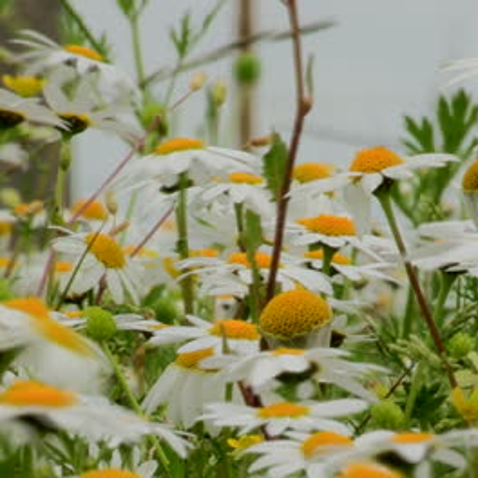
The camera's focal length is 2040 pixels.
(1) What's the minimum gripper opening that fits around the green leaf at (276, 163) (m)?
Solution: 0.005 m
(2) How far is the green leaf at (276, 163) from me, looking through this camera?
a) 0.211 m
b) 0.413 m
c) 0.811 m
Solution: b)
